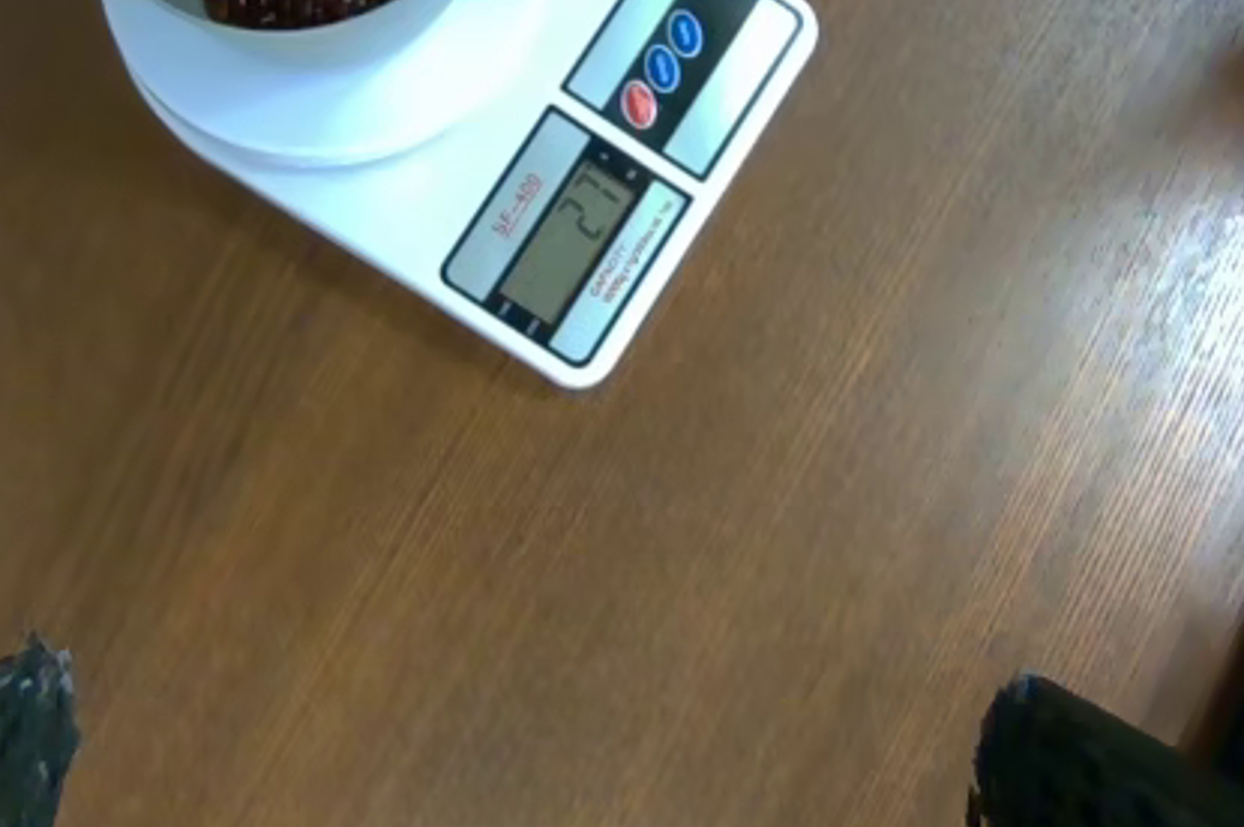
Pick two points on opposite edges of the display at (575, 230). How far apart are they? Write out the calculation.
Actual span ≈ 5.2 cm
Edge pixels: (525, 309), (611, 176)
Span in pixels = √((611 − 525)² + (309 − 176)²) = 158 px
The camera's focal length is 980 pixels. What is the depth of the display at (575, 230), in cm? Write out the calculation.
Distance = focal length × actual span / span in pixels = 980 × 5.2 / 158 = 32.3 cm
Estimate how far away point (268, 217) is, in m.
0.335
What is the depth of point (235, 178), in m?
0.314
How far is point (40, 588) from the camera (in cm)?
31.9
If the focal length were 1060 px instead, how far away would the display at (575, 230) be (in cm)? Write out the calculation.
Distance = focal length × actual span / span in pixels = 1060 × 5.2 / 158 = 34.9 cm
